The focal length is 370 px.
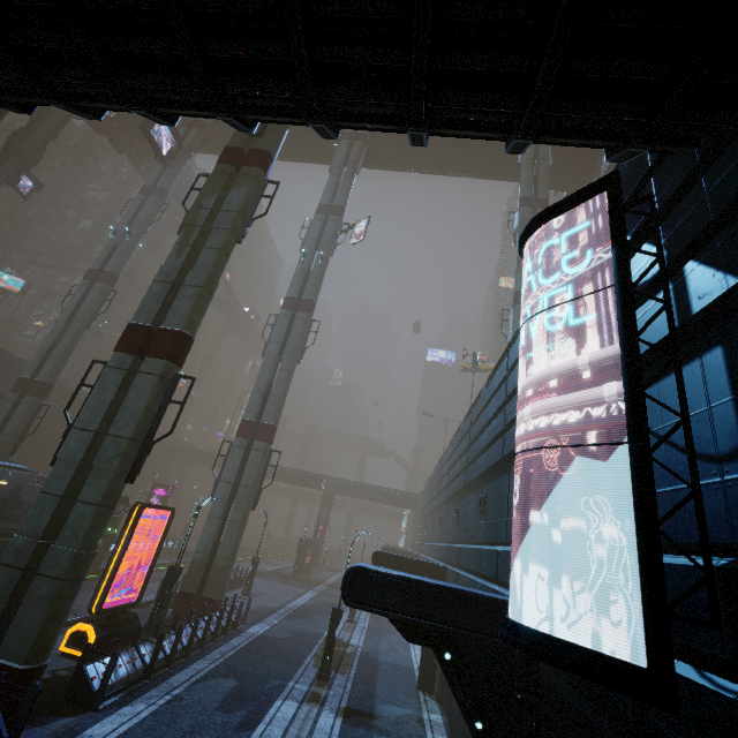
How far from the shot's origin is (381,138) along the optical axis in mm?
36938

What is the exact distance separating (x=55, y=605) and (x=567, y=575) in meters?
11.5

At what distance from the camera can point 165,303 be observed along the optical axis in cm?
1271

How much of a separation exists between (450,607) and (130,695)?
34.4ft

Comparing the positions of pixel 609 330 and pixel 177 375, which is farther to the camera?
pixel 177 375

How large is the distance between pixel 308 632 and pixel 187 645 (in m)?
8.66

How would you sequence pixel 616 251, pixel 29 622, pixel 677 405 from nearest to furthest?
pixel 677 405
pixel 616 251
pixel 29 622

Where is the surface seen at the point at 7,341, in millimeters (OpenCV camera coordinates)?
(-50485, -3784, 51531)

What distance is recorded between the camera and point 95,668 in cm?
1029

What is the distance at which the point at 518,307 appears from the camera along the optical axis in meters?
24.3

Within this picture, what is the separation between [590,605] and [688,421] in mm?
3027

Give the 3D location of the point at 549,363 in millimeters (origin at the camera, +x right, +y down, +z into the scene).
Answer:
(3477, -100, 7109)

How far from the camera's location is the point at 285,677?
46.4ft

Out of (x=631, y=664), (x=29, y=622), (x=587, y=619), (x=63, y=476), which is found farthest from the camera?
(x=63, y=476)

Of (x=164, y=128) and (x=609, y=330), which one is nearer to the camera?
(x=609, y=330)

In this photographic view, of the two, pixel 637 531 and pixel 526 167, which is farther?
pixel 526 167

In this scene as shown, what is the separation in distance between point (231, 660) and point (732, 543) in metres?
17.4

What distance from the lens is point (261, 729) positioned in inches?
410

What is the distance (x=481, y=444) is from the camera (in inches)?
563

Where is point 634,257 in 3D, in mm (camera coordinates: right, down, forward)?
(3920, -1641, 5441)

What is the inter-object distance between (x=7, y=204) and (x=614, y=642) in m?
87.6

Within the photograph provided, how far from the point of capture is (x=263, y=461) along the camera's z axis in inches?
827

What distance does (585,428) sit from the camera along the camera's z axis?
6.57 m
